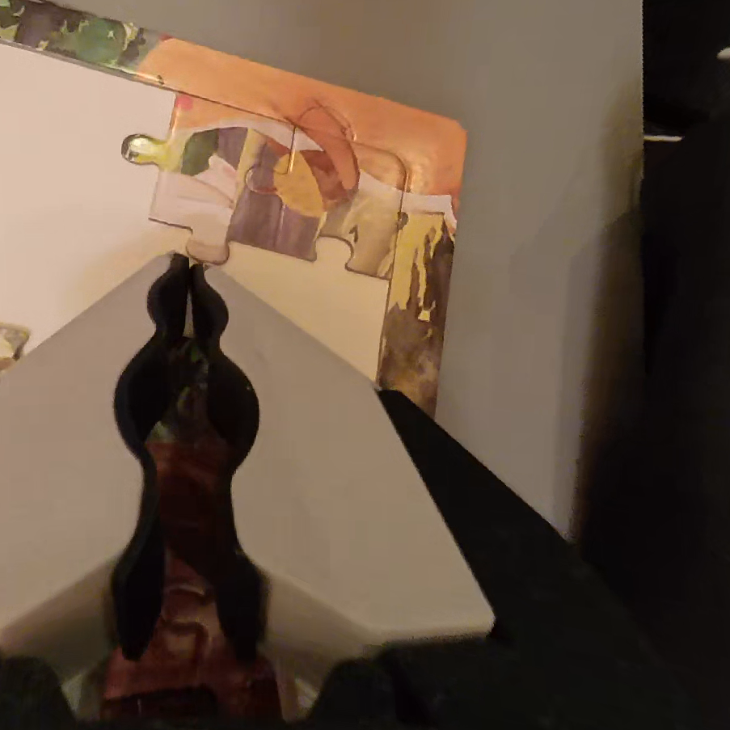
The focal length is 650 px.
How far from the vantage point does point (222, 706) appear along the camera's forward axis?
0.14 meters

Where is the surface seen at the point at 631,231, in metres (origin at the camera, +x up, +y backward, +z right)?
(0.038, -0.204, 0.070)

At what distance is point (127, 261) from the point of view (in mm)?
142

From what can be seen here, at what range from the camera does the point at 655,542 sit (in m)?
0.16

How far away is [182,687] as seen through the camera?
0.14 meters

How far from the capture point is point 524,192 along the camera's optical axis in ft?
0.63

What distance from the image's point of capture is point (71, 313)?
135 millimetres

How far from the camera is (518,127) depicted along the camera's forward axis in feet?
0.64

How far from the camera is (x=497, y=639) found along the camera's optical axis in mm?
71

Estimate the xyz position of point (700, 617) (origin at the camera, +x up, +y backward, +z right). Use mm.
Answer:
(-49, -154, 63)

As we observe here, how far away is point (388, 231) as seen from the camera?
0.565ft
